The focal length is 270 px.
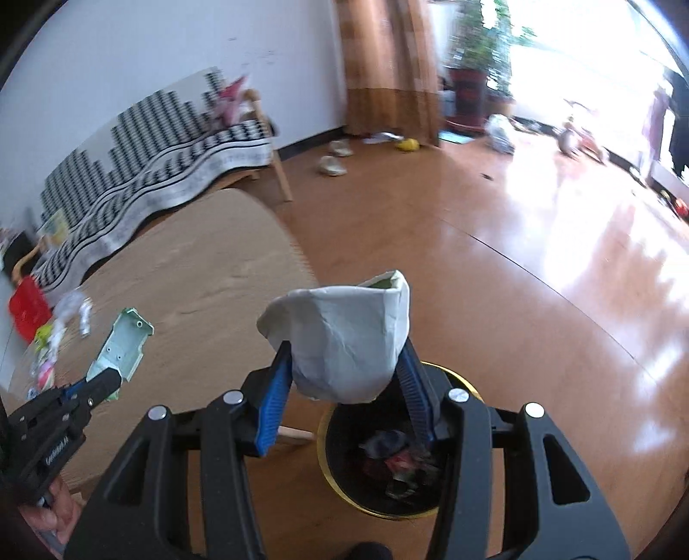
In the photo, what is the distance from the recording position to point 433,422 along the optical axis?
0.067 m

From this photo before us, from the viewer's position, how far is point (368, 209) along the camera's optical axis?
1176mm

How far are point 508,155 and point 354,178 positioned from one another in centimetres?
112.9

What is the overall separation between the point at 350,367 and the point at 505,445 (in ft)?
0.220

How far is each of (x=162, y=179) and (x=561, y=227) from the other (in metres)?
1.782

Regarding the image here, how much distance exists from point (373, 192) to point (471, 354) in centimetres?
92.6

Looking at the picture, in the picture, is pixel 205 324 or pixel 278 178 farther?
pixel 278 178

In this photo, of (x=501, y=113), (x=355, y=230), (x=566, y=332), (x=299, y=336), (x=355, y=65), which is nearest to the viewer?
(x=299, y=336)

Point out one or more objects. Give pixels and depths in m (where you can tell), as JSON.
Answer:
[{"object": "red box", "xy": [28, 312]}, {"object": "crumpled white paper cup", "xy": [345, 336], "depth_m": 0.103}, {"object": "brown curtain", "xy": [388, 65], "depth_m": 1.460}, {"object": "black-and-white cover", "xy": [172, 172], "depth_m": 0.889}]

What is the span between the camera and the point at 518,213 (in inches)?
39.09

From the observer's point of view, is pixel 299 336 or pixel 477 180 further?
pixel 477 180

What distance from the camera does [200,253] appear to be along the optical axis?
0.373 m

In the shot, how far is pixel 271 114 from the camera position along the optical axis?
1.649m

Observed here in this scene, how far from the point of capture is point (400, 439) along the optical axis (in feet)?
1.603

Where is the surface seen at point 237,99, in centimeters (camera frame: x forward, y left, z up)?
(97.2, 52.2, 87.7)

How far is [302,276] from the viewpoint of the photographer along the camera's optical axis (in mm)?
292

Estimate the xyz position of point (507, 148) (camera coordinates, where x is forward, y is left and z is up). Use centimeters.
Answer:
(145.1, -116.2, 95.5)

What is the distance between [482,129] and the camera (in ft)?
5.503
